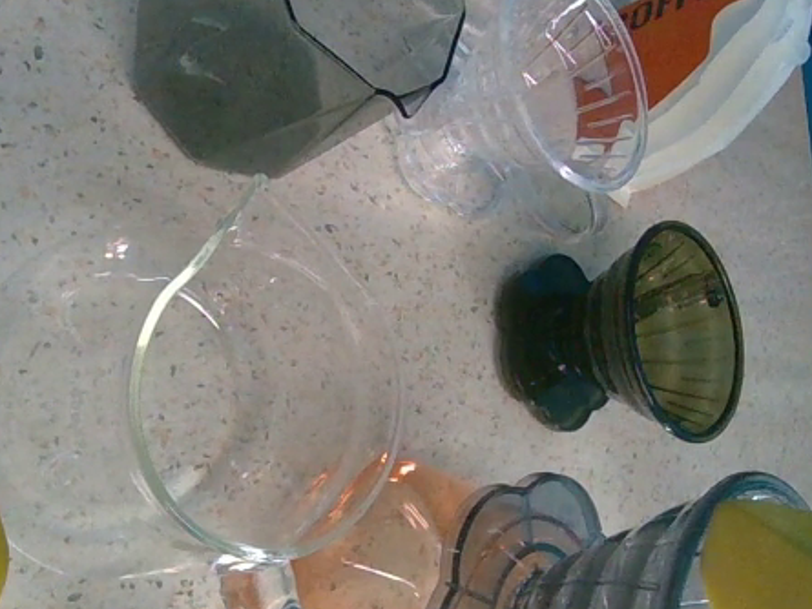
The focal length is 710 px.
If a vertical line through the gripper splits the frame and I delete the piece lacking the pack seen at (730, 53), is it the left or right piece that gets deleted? Left
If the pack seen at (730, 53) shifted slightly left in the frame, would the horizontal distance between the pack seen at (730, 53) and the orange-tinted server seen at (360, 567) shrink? Yes
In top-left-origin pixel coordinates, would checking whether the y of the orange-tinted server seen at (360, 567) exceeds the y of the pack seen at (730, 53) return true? Yes
